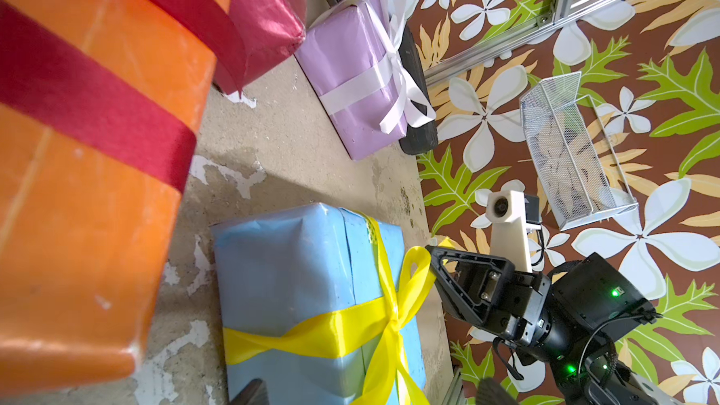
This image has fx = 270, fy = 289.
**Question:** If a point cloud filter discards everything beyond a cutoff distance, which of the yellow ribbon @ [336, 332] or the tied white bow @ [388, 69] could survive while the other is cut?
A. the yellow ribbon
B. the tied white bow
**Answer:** A

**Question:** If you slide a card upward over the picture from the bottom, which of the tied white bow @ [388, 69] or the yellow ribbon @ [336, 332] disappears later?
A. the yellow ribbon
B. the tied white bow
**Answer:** B

